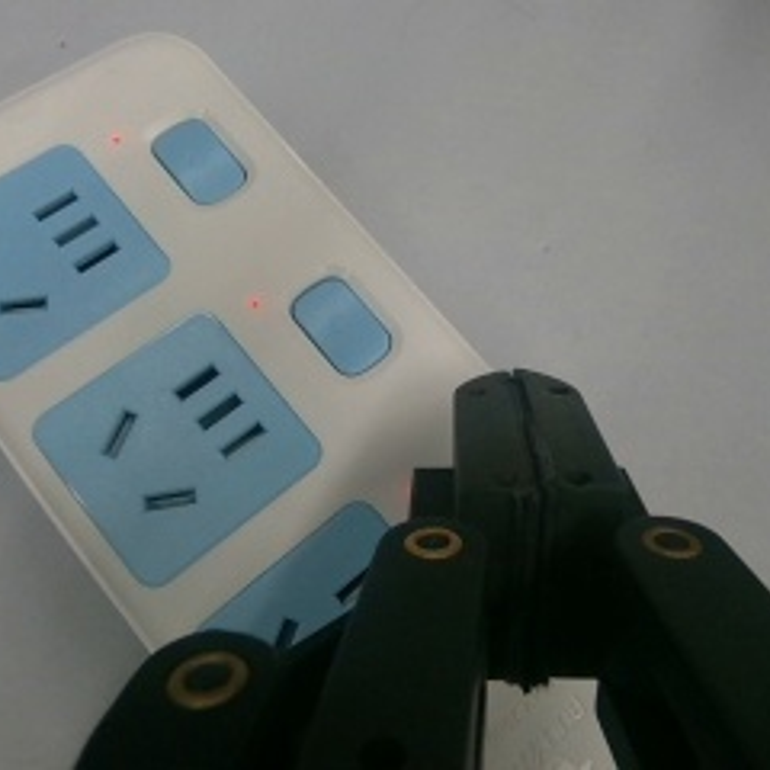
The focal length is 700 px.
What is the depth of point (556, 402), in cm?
9.5
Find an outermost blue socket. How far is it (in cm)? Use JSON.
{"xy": [33, 258], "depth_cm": 11.9}
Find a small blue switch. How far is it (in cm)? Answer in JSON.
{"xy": [194, 152], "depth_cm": 12.9}
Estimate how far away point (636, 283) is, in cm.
16.6
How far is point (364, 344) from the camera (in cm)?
12.1
